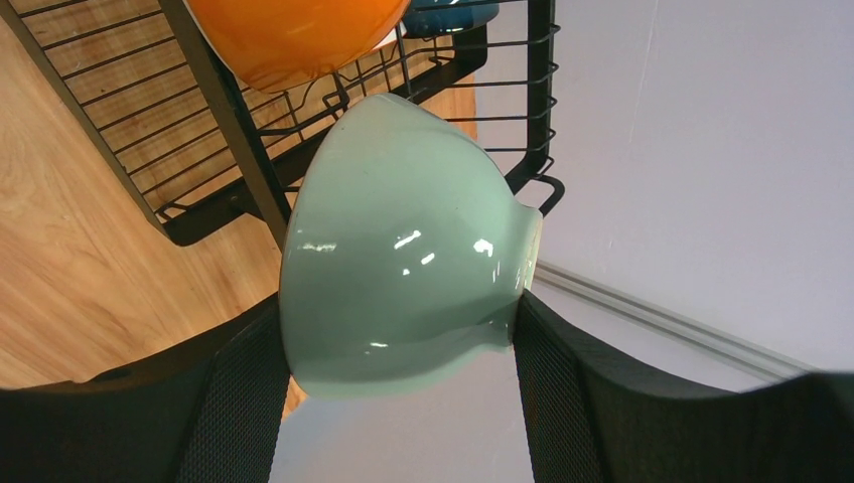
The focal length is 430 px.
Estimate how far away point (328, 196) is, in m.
0.121
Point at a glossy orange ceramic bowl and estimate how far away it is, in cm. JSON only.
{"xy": [283, 40], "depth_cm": 11.3}
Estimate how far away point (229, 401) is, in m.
0.092
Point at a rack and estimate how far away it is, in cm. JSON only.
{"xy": [205, 143], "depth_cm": 37.2}
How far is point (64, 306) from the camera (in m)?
0.330
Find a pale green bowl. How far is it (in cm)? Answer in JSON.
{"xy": [413, 242], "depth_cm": 12.3}
